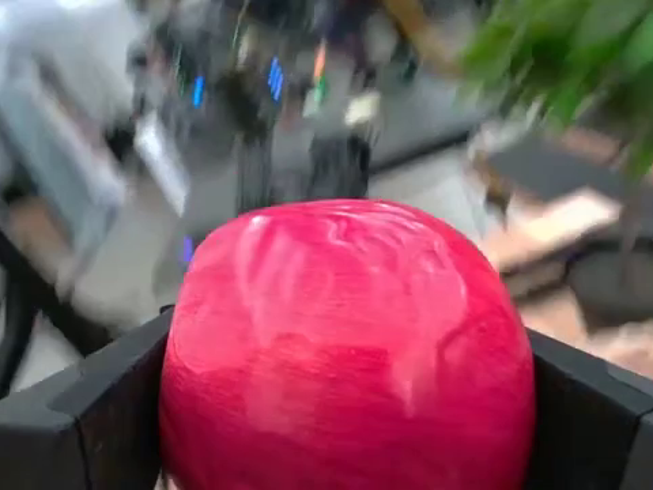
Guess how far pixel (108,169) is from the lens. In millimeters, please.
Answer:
4286mm
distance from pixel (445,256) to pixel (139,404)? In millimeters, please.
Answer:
62mm
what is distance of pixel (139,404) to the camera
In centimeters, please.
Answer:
7cm
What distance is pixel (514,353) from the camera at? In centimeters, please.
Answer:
8cm
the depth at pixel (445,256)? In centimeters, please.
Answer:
9cm
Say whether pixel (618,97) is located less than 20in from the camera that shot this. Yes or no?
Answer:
Yes
